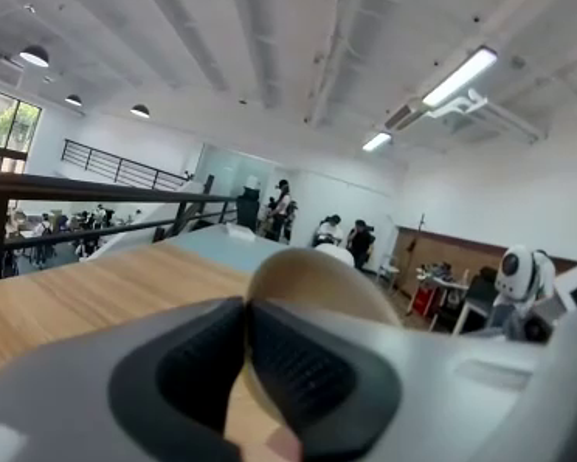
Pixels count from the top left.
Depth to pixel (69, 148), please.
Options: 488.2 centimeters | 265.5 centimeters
488.2 centimeters
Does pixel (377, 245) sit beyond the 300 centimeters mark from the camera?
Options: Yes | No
Yes
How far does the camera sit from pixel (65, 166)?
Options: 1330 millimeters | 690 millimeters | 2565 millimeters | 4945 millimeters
4945 millimeters
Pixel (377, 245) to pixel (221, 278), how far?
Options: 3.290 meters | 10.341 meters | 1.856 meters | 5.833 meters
5.833 meters
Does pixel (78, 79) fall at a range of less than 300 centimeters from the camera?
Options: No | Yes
No
